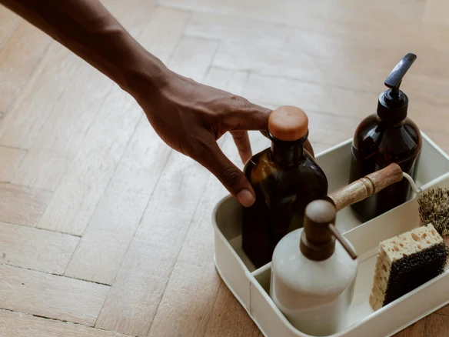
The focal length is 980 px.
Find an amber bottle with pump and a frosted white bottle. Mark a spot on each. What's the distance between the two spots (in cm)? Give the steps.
Amber bottle with pump: pixel (386, 145), depth ≈ 106.6 cm
Frosted white bottle: pixel (314, 274), depth ≈ 96.2 cm
Gap in the image plane ≈ 15.4 cm
Depth gap = 106.6 − 96.2 = 10.4 cm
Total distance = √(gap in the image plane² + depth gap²) = √(15.4² + 10.4²) = 18.6 cm
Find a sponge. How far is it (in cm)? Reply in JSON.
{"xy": [407, 264], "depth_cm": 101.8}
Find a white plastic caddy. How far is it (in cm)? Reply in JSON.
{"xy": [365, 244], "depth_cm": 112.0}
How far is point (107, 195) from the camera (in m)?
1.21
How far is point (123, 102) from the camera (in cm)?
132.7
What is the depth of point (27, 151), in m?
1.26
